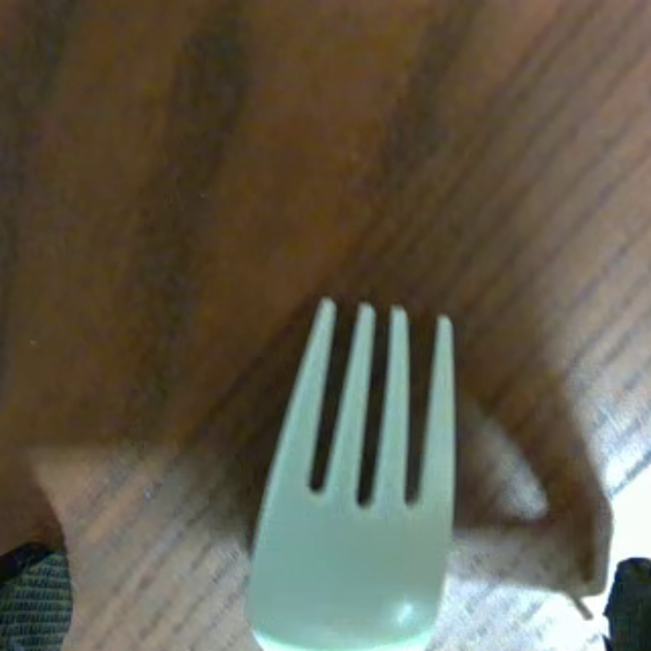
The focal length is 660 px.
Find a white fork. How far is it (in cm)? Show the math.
Position in the image: (349, 558)
Edges: (262, 507), (449, 536)
Size in pixels = √((449 - 262)² + (536 - 507)²) = 189 px
Physical size ≈ 2.5 cm
Distance = focal length · physical size / size in pixels = 660 · 2.5 / 189 = 8.7 cm
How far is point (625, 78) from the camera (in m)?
0.077
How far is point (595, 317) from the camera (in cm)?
8.6
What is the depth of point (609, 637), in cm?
10.2
